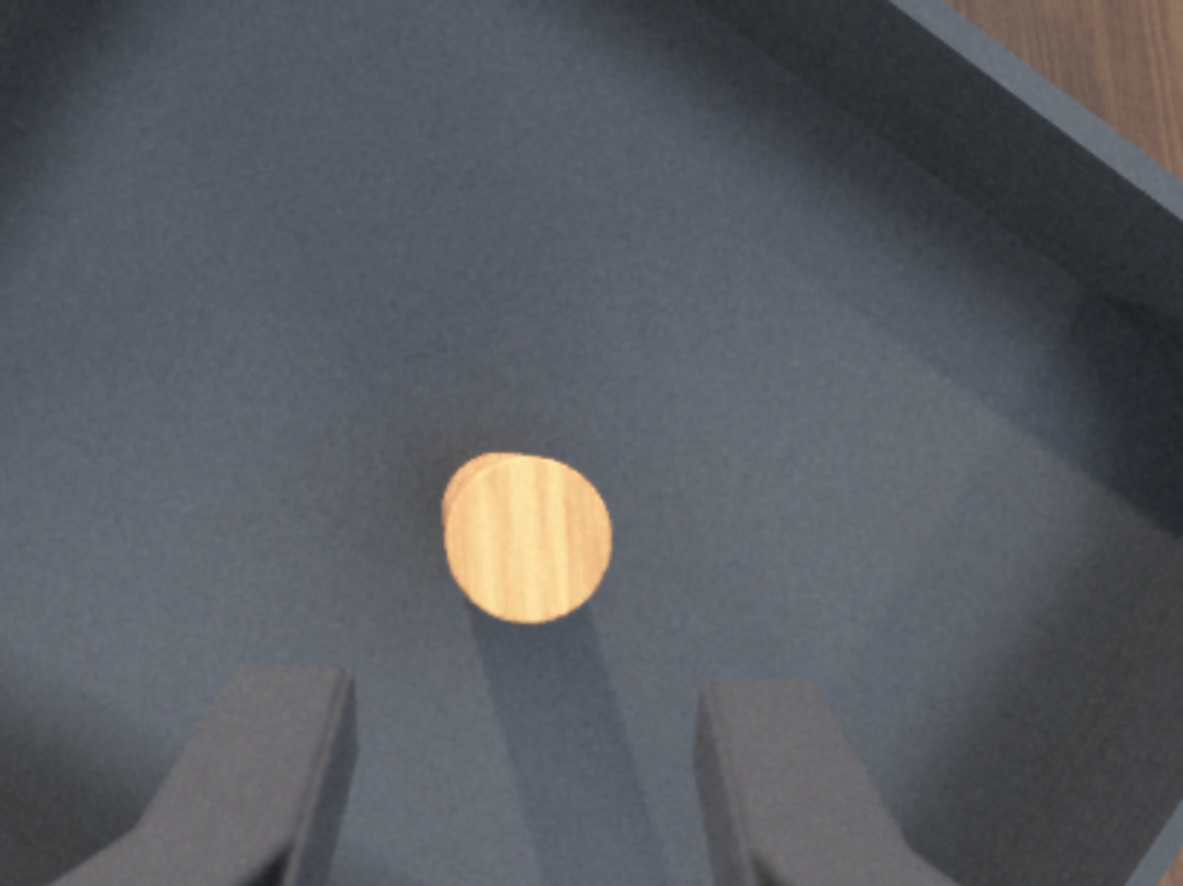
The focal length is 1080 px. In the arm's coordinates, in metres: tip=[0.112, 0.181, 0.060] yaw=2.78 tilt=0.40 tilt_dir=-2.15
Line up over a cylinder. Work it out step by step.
Cylinder: pixel (526, 535)
Where the gripper would land: (485, 592)
Offset right in the image: about 0.006 m
Offset up in the image: about 0.010 m
Image right, in the arm's axes = (cos(yaw), sin(yaw)) = (cos(2.78), sin(2.78)) = (-0.935, 0.354)
Image up, in the arm's axes = (-sin(yaw), cos(yaw)) = (-0.354, -0.935)
Move = offset right * image right + offset up * image up = 0.006 * (-0.935, 0.354) + 0.010 * (-0.354, -0.935) = (-0.009, -0.007) m
New position = tip + move = (0.112, 0.181) + (-0.009, -0.007) = (0.103, 0.174) m
Length of the move = sqrt((-0.009)^2 + (-0.007)^2) = 0.011 m
Already lined up (within 0.02 m)? 0.011 < 0.02, so yes
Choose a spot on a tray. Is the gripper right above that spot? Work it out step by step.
Tray: pixel (373, 252)
Where the gripper would land: (485, 592)
Offset right in the image: about -0.023 m
Offset up in the image: about 0.067 m
Image right, in the arm's axes = (cos(yaw), sin(yaw)) = (cos(2.78), sin(2.78)) = (-0.935, 0.354)
Image up, in the arm's axes = (-sin(yaw), cos(yaw)) = (-0.354, -0.935)
Move = offset right * image right + offset up * image up = -0.023 * (-0.935, 0.354) + 0.067 * (-0.354, -0.935) = (-0.002, -0.071) m
New position = tip + move = (0.112, 0.181) + (-0.002, -0.071) = (0.110, 0.110) m
Length of the move = sqrt((-0.002)^2 + (-0.071)^2) = 0.071 m
Lined up (within 0.02 m)? 0.071 >= 0.02, so no
